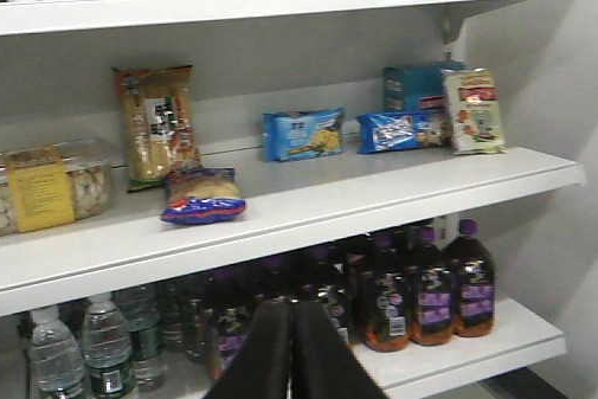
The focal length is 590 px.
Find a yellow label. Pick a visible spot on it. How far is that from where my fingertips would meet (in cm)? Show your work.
Where the fingertips would meet: at (289, 344), depth ≈ 12.0 cm
Yellow label: at (38, 179), depth ≈ 78.8 cm
Ahead = object depth - fingertip depth = 78.8 - 12.0 = 66.8 cm
Right of the fingertips ≈ -33.5 cm
Down from the fingertips ≈ -5.5 cm
Distance = √(ahead² + right² + down²) = √(66.8² + (-33.5)² + (-5.5)²) = 74.9 cm
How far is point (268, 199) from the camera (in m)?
0.889
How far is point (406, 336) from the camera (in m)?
1.018
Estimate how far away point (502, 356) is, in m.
1.001
